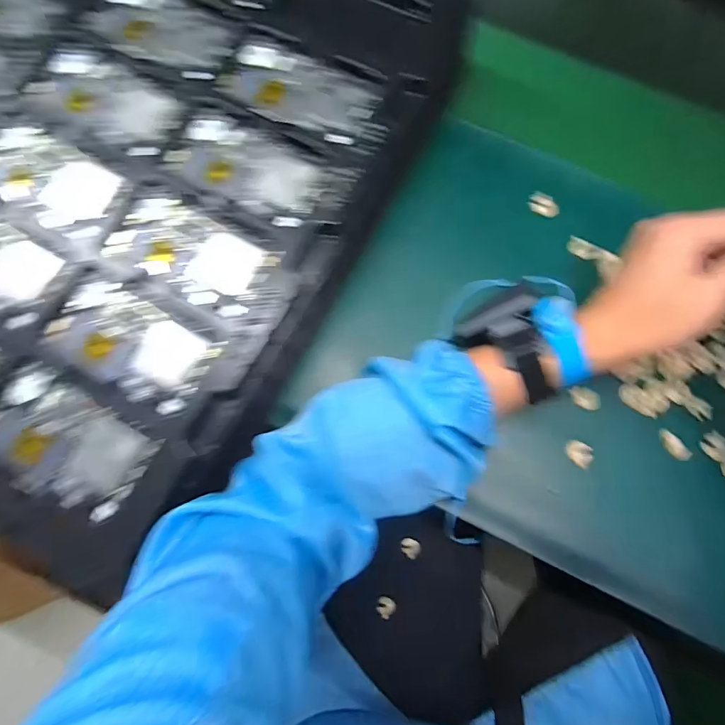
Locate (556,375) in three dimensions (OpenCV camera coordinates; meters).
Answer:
(0.140, 0.010, 0.305)

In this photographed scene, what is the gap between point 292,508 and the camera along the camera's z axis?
0.284 m

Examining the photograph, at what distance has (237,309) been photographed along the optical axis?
33.9cm

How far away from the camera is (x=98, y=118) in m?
0.392

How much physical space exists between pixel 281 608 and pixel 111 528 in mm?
145

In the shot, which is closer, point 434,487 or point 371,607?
point 434,487

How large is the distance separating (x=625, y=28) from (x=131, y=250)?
712 millimetres

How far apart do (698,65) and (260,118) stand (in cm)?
61.1

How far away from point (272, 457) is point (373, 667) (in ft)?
1.032

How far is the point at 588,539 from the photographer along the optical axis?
14.14 inches

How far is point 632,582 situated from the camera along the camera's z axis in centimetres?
34.4

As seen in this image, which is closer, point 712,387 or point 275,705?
point 275,705

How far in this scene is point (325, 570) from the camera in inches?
11.82

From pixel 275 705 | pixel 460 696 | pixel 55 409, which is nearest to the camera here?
pixel 275 705

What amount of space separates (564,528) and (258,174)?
15.59 inches

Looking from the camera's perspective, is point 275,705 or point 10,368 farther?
point 10,368

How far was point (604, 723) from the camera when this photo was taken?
18.10 inches

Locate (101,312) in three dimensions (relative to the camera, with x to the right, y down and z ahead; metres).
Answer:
(-0.202, -0.038, 0.354)

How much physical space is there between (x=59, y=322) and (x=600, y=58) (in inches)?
30.71

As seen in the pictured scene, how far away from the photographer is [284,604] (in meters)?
0.249

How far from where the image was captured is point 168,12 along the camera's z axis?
15.94 inches

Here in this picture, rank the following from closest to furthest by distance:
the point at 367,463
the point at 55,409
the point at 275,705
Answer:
the point at 275,705 < the point at 367,463 < the point at 55,409

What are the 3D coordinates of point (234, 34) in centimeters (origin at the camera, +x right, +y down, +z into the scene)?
(-11.1, -28.8, 39.6)
